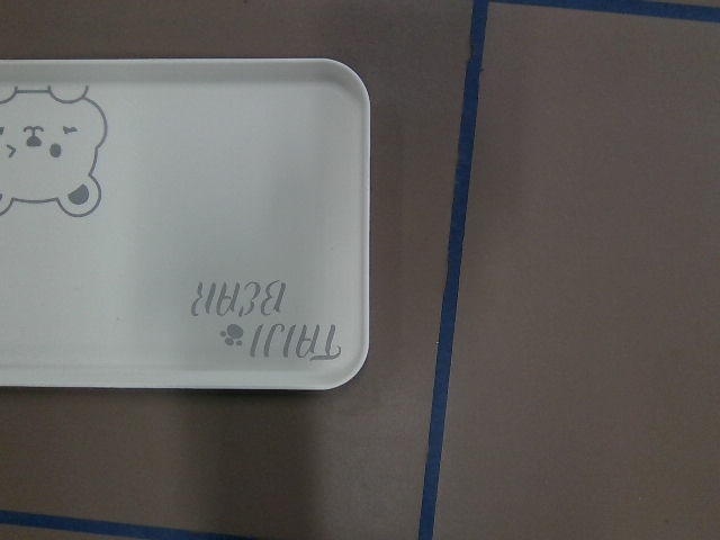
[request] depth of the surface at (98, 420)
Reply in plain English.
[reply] The z-distance from the camera to the surface at (98, 420) is 36.9 centimetres.
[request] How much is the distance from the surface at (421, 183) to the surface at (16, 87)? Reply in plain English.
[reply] The Euclidean distance from the surface at (421, 183) to the surface at (16, 87) measures 28.8 centimetres.
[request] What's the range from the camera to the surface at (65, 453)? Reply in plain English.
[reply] The camera is separated from the surface at (65, 453) by 37.0 centimetres.
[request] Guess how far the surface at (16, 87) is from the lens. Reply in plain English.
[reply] The range from the camera to the surface at (16, 87) is 35.8 centimetres.
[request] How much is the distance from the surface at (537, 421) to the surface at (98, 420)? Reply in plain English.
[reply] The distance of the surface at (537, 421) from the surface at (98, 420) is about 31.0 centimetres.
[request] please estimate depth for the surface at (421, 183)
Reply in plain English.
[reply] The camera depth at the surface at (421, 183) is 35.9 centimetres.
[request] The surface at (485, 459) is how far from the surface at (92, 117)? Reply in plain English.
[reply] The Euclidean distance from the surface at (92, 117) to the surface at (485, 459) measures 36.3 centimetres.
